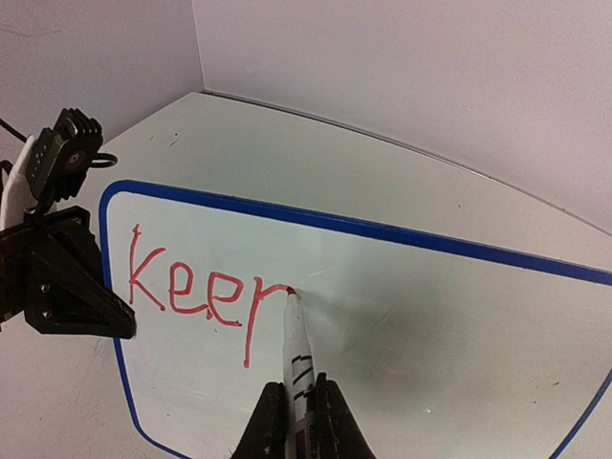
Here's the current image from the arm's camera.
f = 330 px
> In this photo, does the white red-tipped marker at 298,354 lie less than 0.04 meters from the point the shot was taken from? Write 1 for yes and 0 for no.
0
> how much further is pixel 170,309 than pixel 538,289 from the cam
Roughly is fine.
About 0.05 meters.
> distance camera pixel 422,272
Roughly is fine.
About 0.13 meters.
> Which object, pixel 408,136 or pixel 320,329, has more distance to the camera?
Pixel 408,136.
